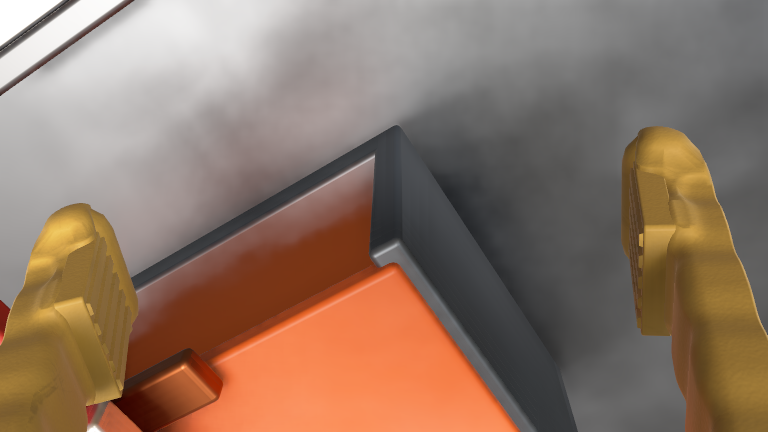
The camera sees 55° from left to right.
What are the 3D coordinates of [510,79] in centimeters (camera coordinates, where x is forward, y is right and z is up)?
(24.7, 4.3, 4.6)

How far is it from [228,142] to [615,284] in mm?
157

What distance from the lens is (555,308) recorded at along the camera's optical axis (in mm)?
292

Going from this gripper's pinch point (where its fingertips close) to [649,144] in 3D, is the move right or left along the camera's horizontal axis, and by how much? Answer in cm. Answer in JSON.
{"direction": "right", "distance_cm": 6.0}

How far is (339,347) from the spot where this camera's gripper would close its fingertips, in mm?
40

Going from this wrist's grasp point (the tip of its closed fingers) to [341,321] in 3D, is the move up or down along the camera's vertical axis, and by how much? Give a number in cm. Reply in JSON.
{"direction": "down", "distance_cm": 2.5}

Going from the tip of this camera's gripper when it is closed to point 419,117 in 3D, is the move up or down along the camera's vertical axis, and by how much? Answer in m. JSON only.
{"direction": "up", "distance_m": 0.037}

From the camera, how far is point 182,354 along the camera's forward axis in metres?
0.195

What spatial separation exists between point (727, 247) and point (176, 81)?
0.185m

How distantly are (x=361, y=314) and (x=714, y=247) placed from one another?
92 millimetres

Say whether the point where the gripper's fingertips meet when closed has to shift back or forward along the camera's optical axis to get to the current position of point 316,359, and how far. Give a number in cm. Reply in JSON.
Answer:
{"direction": "forward", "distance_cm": 2.3}

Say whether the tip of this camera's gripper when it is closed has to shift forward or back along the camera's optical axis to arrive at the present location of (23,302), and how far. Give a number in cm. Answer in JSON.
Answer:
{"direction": "back", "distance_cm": 3.2}

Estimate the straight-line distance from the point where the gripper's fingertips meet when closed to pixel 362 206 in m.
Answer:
0.077

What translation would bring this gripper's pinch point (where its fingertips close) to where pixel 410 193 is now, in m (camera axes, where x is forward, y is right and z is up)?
(0.042, 0.012, 0.009)

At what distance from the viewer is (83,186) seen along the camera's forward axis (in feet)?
0.881

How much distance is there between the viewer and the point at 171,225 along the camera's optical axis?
276mm

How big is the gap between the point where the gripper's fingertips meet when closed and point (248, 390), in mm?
65

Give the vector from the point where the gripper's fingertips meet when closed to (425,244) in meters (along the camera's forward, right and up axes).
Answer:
(0.028, 0.015, -0.006)

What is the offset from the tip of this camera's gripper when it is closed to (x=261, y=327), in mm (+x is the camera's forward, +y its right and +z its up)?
(23, -30, -28)

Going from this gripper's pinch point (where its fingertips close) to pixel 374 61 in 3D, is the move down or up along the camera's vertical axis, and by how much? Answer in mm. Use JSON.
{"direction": "up", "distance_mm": 54}
